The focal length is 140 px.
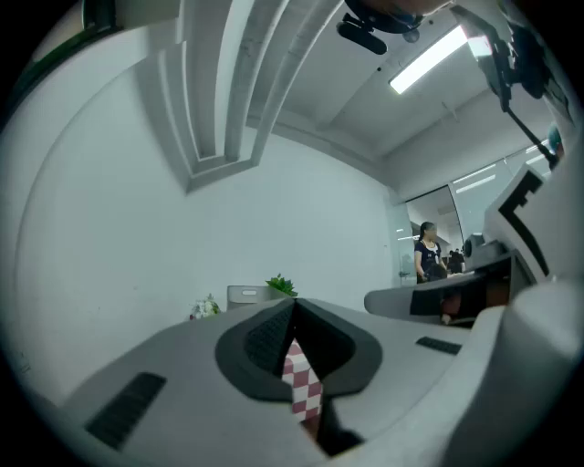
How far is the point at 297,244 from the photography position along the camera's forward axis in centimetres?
114.0

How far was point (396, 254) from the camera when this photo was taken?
180.3cm

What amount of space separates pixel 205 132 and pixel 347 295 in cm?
185.8

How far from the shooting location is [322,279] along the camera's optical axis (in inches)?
46.22

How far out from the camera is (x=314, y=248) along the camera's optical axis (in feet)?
3.937

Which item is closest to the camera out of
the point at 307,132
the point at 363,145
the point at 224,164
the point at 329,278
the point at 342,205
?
the point at 224,164

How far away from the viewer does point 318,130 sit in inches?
70.40

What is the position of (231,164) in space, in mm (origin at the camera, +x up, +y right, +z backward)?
(578, -522, -1030)

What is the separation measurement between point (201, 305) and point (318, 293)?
0.901 meters

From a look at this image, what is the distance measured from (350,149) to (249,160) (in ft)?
6.026

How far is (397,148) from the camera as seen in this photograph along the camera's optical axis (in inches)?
87.42

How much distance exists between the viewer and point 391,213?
1960 mm

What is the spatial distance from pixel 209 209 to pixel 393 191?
287.1 cm

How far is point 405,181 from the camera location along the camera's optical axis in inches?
86.26

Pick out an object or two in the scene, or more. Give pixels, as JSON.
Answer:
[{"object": "person", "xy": [428, 254]}]

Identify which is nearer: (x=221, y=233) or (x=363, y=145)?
(x=221, y=233)

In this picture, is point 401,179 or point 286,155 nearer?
point 286,155

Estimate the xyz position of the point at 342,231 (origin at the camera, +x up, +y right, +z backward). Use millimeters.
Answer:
(19, 517, -1389)
